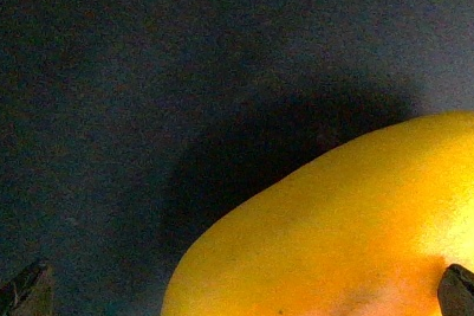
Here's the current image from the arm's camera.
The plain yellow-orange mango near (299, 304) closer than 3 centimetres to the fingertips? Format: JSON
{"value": true}

